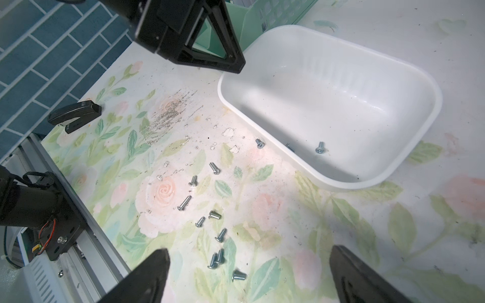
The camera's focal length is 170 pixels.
<question>Operator question: is the screw at pixel (180, 207) on the right of the gripper? Return JSON.</question>
<answer>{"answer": false}</answer>
